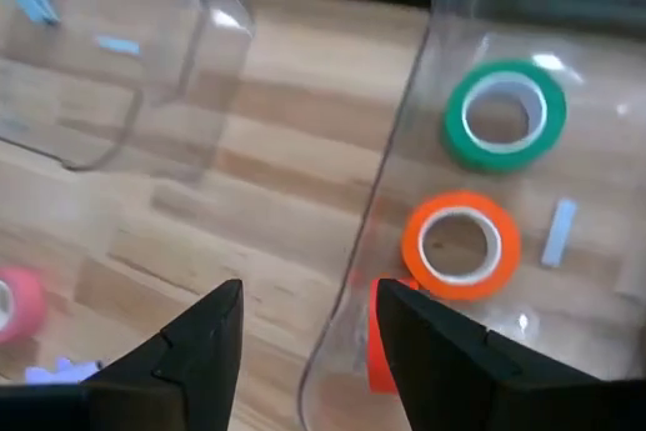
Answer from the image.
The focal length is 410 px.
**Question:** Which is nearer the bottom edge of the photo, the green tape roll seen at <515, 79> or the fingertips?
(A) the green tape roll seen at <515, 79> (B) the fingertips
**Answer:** B

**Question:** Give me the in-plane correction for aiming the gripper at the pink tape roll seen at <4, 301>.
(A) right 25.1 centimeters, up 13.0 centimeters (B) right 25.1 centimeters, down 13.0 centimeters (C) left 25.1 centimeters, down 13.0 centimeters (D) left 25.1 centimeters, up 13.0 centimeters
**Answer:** C

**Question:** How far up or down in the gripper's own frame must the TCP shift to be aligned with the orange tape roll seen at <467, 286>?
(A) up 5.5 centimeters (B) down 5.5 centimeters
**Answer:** B

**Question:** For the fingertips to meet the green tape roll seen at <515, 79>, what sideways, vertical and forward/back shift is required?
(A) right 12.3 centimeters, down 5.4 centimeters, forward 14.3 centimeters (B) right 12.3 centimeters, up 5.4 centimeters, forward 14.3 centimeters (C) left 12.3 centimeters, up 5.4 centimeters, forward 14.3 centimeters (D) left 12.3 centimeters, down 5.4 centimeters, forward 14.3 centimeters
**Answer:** B

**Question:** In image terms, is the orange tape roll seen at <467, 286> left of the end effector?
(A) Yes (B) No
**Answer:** B

